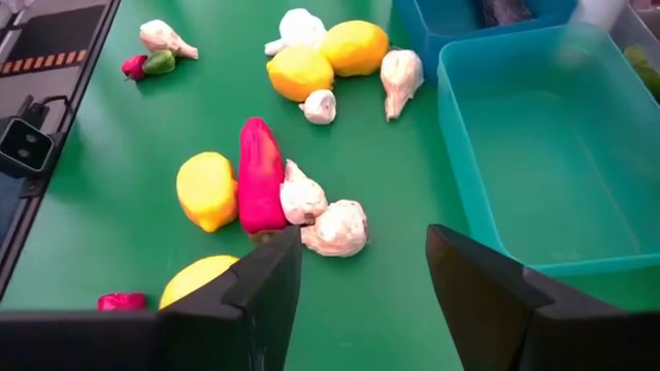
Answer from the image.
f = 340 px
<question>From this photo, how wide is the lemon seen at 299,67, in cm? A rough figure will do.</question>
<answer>It measures about 6 cm.</answer>
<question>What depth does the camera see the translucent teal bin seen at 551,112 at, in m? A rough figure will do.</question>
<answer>I'd estimate 0.30 m.</answer>
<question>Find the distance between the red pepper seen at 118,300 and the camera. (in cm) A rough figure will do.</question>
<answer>The depth is 25 cm.</answer>
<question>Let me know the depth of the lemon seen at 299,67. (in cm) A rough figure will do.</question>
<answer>About 32 cm from the camera.</answer>
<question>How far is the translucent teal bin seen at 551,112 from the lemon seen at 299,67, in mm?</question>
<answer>It comes to 233 mm.</answer>
